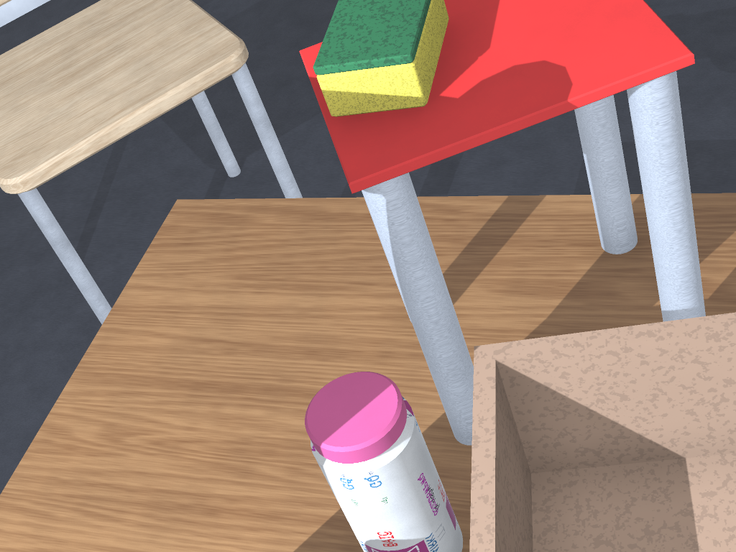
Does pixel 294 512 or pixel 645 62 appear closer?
pixel 645 62

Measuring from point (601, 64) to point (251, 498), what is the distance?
39.5 centimetres

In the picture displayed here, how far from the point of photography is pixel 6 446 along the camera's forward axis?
1.955 meters

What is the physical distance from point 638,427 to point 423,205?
1.129ft

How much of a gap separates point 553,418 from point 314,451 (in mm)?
162

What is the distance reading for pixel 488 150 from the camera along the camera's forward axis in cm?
216.4

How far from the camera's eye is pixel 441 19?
2.291 feet

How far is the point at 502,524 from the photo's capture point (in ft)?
2.033

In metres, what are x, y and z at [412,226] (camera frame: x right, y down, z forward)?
(0.026, -0.029, 0.658)

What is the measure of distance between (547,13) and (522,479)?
0.291 m

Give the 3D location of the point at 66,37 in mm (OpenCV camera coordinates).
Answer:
(-527, -418, 1973)

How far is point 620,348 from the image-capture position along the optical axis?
0.665m

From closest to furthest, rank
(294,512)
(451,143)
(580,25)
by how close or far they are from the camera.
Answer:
(451,143), (580,25), (294,512)

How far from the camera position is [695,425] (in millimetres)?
709

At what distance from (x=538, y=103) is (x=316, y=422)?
0.219 m

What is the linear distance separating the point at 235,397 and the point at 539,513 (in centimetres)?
27.4

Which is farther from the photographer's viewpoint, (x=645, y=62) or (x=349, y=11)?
(x=349, y=11)

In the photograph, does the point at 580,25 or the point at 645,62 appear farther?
the point at 580,25

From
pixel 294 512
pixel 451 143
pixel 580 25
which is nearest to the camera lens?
pixel 451 143

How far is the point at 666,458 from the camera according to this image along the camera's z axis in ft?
2.410

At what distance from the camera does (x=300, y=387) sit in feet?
2.889

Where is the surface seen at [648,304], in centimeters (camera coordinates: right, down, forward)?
(20.9, 2.1, 84.0)

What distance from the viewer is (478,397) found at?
66.4 cm
